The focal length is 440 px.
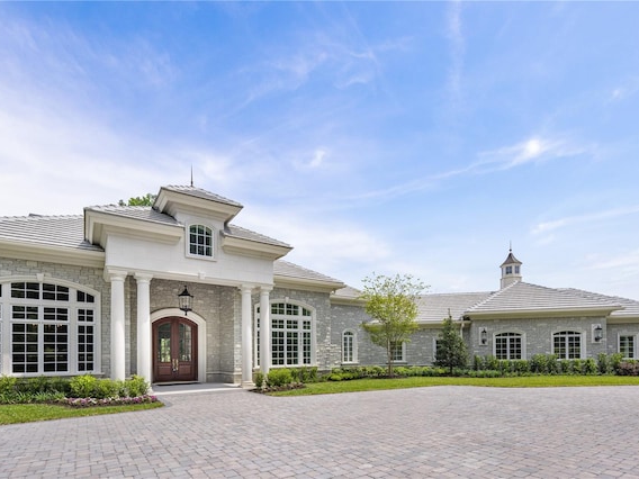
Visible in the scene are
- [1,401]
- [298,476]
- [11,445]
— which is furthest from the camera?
[1,401]

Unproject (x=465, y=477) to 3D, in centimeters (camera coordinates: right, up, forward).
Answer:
(173, -283, 515)

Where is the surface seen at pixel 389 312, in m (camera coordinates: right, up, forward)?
(3.11, -3.21, 19.23)

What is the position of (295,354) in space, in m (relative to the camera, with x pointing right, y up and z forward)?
(-0.96, -4.58, 17.38)

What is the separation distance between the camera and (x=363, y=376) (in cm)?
1911

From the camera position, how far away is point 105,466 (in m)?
5.77

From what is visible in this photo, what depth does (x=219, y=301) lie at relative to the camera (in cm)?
1630

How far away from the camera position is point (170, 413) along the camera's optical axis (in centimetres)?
964

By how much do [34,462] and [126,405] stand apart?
4.79 metres

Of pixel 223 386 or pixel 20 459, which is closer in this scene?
pixel 20 459

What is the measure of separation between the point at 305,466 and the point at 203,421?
3.76 m

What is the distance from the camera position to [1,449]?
667 cm

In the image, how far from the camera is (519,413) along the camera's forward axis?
9418mm

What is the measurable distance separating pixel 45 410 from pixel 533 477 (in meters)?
9.70

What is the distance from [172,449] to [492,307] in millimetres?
18925

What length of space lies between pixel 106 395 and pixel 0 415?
7.08 ft

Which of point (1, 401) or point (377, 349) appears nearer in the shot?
point (1, 401)

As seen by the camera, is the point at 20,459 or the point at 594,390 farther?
the point at 594,390

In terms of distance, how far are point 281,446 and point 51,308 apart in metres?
9.15

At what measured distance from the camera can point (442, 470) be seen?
17.7 feet

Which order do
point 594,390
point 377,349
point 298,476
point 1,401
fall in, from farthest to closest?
1. point 377,349
2. point 594,390
3. point 1,401
4. point 298,476

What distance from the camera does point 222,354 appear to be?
15.9m

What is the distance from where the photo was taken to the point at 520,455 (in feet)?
19.7
